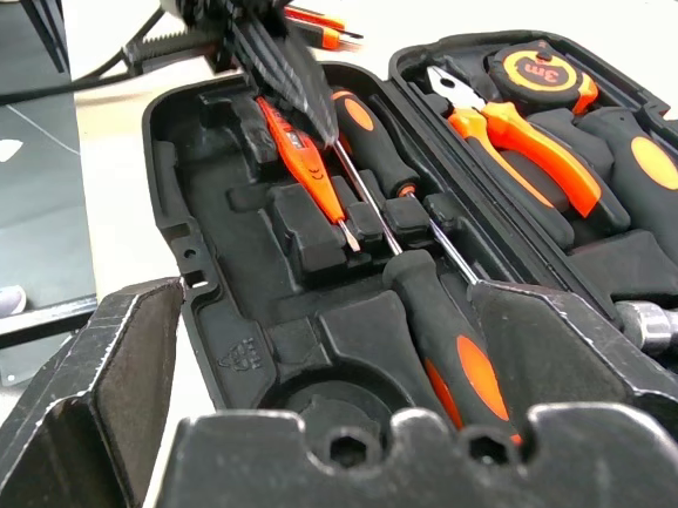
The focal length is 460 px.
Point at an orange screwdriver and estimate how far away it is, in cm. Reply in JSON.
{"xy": [306, 166], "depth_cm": 23.5}
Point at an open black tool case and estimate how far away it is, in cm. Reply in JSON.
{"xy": [221, 316], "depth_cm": 18.4}
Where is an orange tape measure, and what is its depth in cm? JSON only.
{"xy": [546, 73], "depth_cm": 29.0}
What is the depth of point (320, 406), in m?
0.172
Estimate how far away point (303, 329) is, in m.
0.192
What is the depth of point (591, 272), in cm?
20.2
